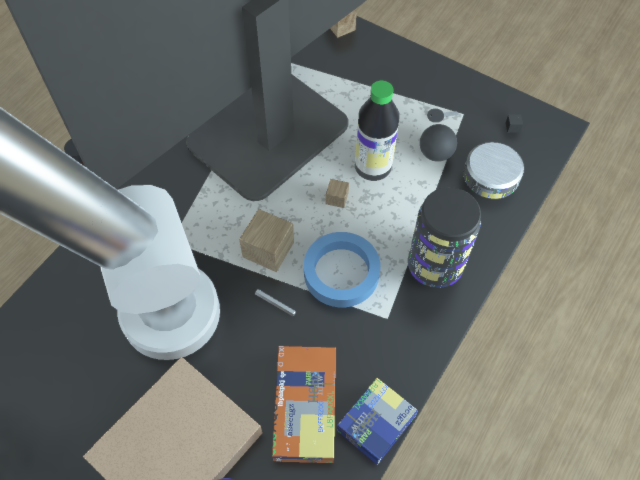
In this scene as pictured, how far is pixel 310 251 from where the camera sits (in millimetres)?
998

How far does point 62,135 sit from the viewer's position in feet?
6.878

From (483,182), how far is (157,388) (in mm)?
540

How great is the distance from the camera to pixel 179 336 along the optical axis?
923 millimetres

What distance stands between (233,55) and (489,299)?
3.726 feet

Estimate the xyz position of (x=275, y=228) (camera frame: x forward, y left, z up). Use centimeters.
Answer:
(98.0, 6.1, 1.6)

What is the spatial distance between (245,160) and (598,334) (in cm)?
113.2

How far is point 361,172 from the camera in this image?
1.080m

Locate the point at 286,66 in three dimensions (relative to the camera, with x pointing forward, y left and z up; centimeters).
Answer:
(98.7, 4.6, 24.0)

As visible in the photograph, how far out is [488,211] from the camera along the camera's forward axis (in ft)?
3.479

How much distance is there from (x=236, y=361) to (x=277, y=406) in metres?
0.095

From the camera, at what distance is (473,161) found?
1062 mm

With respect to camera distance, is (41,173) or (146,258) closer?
(41,173)

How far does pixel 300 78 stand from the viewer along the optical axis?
118.7 centimetres

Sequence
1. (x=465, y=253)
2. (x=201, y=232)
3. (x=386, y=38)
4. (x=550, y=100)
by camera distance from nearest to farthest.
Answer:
(x=465, y=253) → (x=201, y=232) → (x=386, y=38) → (x=550, y=100)

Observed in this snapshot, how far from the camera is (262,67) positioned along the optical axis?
3.098 ft

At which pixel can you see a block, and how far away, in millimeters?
(337, 193), 1040 millimeters

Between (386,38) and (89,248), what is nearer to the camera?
(89,248)
